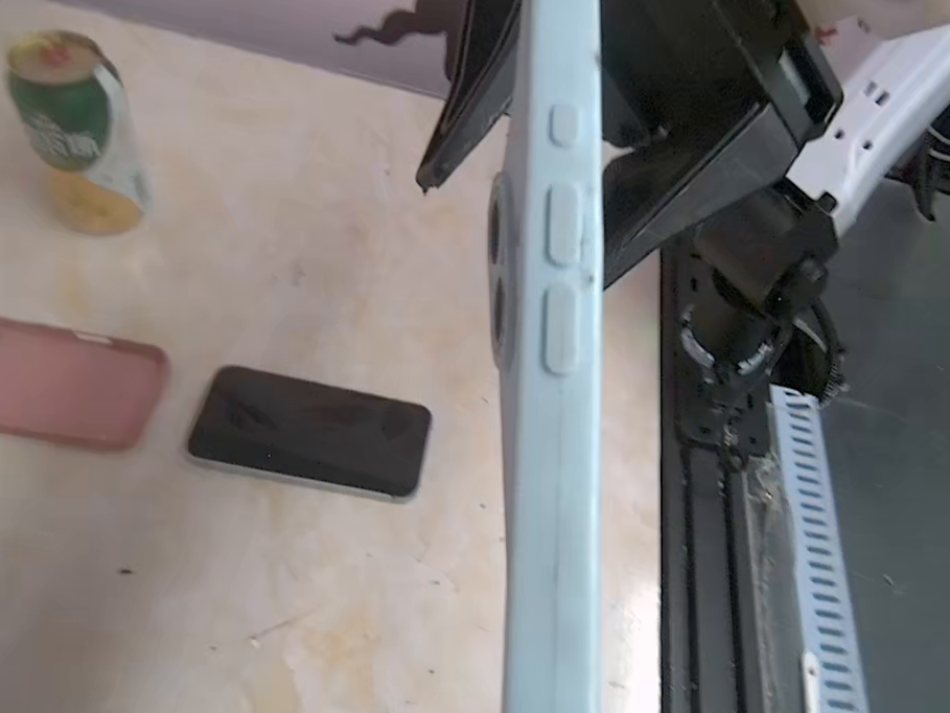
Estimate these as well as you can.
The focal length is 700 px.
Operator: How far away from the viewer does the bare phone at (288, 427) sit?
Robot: 46.2 cm
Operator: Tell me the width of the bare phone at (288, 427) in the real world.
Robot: 6.8 cm
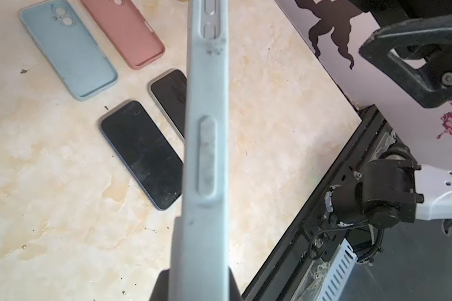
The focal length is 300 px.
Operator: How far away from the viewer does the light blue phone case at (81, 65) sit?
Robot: 43.4 cm
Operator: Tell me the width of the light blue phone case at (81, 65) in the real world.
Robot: 7.5 cm
